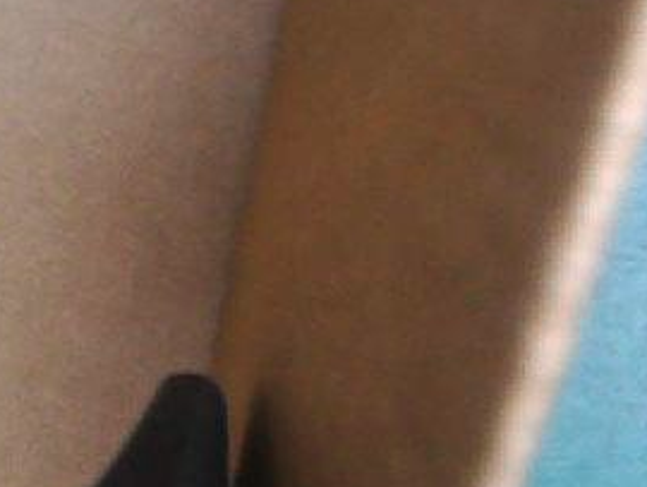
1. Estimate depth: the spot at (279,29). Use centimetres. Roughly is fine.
Approximately 16 cm
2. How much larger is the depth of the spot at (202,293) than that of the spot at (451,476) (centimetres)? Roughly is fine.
Approximately 10 cm
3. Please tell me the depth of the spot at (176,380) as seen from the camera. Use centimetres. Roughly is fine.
Approximately 12 cm
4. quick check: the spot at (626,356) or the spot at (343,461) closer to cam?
The spot at (343,461)
